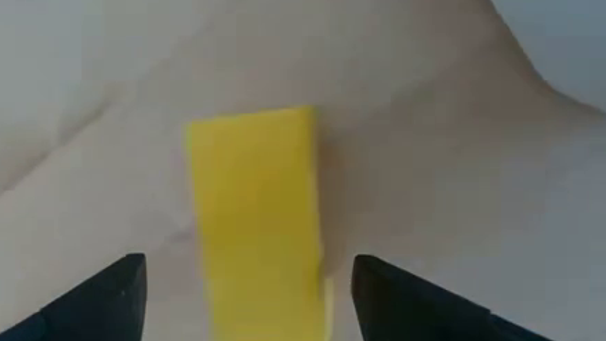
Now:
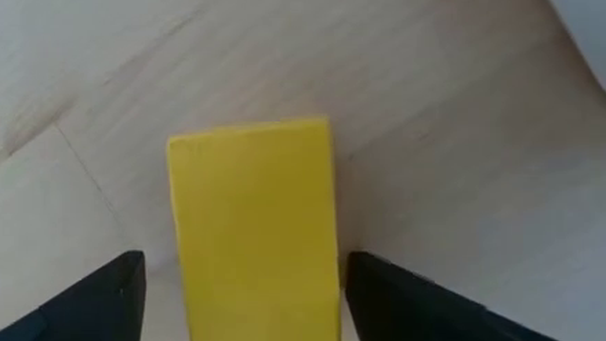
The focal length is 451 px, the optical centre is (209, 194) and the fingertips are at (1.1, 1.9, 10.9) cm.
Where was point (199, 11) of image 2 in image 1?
[212, 23]
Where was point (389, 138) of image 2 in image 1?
[365, 123]
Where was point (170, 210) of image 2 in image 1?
[188, 188]
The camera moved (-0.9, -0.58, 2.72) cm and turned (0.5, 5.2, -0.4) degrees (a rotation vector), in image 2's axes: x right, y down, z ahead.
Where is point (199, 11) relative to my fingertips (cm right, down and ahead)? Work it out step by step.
Match in image 1: (212, 23)
Lens distortion: small
With the camera's turn undone = (212, 23) rotated by (-0.5, -5.2, 0.4) degrees = (172, 27)
Parallax in x = 172 − 199 = -27 px
Pixels from centre = 172 − 209 = -37 px
Depth = (focal length × move right − pixels from centre × move ahead) ÷ parallax = (451 × (-0.9) − (-37) × 2.72) ÷ (-27) = (-405.9 − (-100.64)) ÷ (-27) = -305.26 ÷ (-27) = 11.3 cm
Right of the camera = (x − centre x) × depth ÷ focal length = (199 − 209) × 11.3 ÷ 451 = -0.3 cm
Down from the camera = (y − centre y) × depth ÷ focal length = (11 − 194) × 11.3 ÷ 451 = -4.6 cm
From the fingertips = (right, down, depth) − fingertips = (-0.3, -4.6, 11.3) − (1.1, 1.9, 10.9) = (-1.4, -6.5, 0.4) cm
Is that point where the fingertips would close? no
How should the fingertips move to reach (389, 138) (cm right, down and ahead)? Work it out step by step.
Match in image 1: (365, 123)
Lens distortion: small
With the camera's turn undone = (365, 123) rotated by (-0.5, -5.2, 0.4) degrees = (321, 130)
Parallax in x = 321 − 389 = -68 px
Pixels from centre = 321 − 209 = 112 px
Depth = (focal length × move right − pixels from centre × move ahead) ÷ parallax = (451 × (-0.9) − 112 × 2.72) ÷ (-68) = (-405.9 − 304.64) ÷ (-68) = -710.54 ÷ (-68) = 10.4 cm
Right of the camera = (x − centre x) × depth ÷ focal length = (389 − 209) × 10.4 ÷ 451 = 4.2 cm
Down from the camera = (y − centre y) × depth ÷ focal length = (138 − 194) × 10.4 ÷ 451 = -1.3 cm
From the fingertips = (right, down, depth) − fingertips = (4.2, -1.3, 10.4) − (1.1, 1.9, 10.9) = (3.1, -3.2, -0.5) cm
Is that point where the fingertips would close? no
